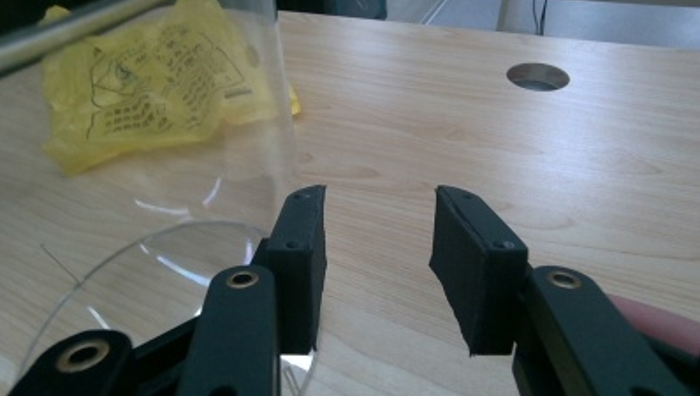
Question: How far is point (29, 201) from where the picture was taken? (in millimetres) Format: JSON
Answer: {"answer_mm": 261}

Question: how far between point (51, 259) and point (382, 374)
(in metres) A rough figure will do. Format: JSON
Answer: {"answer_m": 0.20}

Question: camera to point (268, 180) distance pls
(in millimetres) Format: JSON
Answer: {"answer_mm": 258}

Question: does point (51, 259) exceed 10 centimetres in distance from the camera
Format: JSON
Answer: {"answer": true}

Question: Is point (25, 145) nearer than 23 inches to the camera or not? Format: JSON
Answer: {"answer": true}

